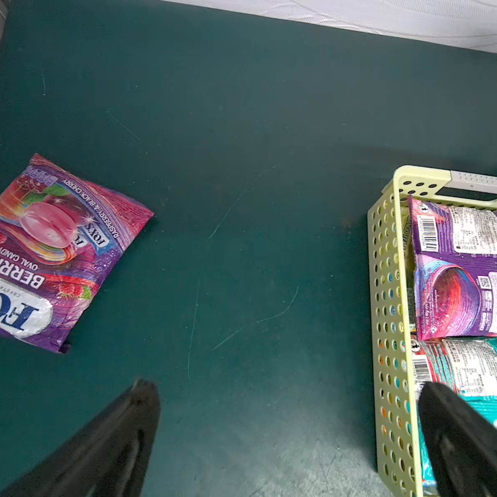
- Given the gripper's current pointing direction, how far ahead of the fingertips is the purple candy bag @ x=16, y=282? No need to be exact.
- Still 14 centimetres.
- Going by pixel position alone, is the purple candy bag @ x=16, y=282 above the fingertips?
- Yes.
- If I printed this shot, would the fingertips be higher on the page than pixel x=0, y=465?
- Yes.
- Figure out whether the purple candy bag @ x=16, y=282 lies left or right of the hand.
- The purple candy bag @ x=16, y=282? left.
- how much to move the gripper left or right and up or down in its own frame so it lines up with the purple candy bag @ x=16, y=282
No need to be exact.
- It's 24 centimetres left and 5 centimetres down in the gripper's frame.
